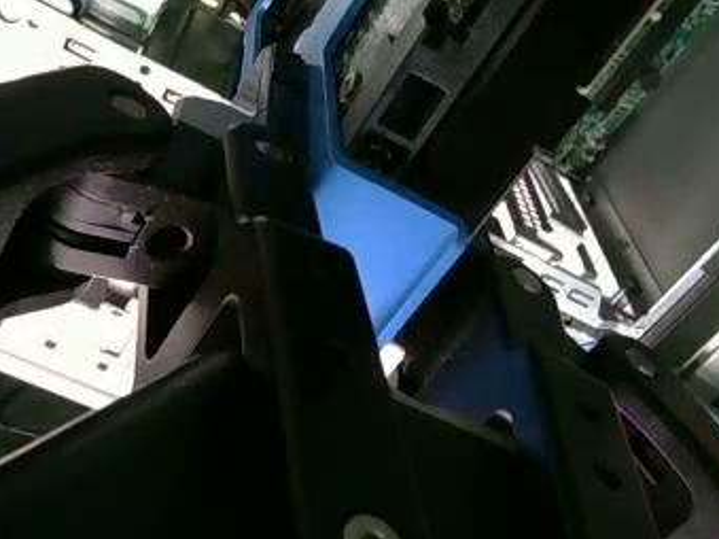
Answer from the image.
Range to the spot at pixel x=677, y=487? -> About 11.4 centimeters.
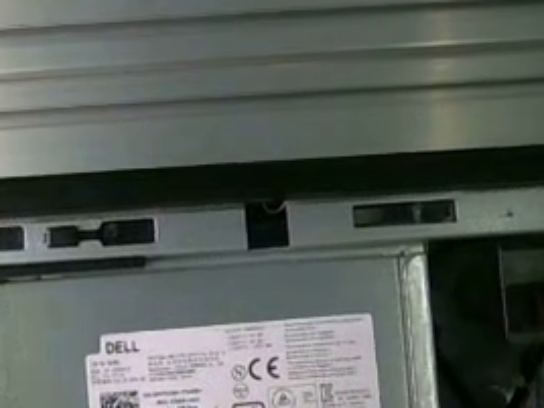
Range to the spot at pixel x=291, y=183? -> About 21.3 centimeters.
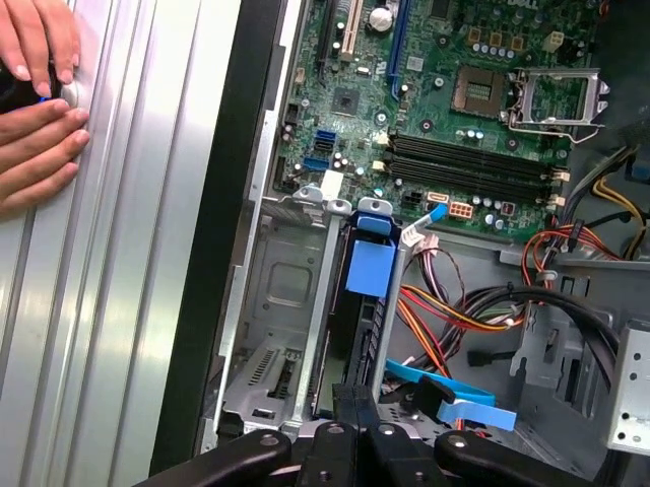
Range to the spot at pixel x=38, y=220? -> About 36.1 centimeters.
